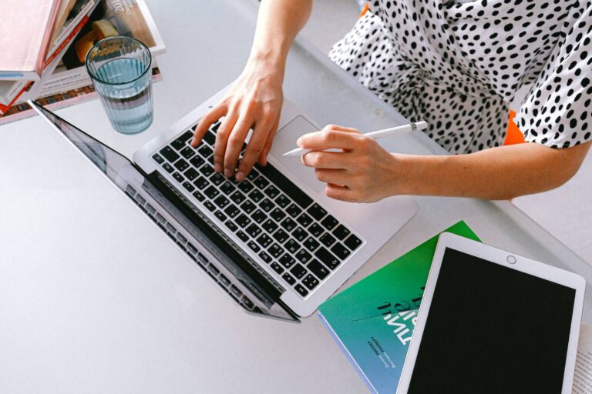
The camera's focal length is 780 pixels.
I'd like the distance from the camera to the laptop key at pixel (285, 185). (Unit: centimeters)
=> roughly 97.9 centimeters
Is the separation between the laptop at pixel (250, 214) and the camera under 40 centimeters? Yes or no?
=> no
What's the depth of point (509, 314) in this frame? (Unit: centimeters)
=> roughly 89.3 centimeters
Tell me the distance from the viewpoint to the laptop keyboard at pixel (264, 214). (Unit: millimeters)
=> roughly 955 millimeters
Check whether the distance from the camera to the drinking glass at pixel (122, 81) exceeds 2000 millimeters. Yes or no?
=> no
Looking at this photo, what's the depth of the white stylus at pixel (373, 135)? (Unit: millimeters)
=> roughly 950 millimeters
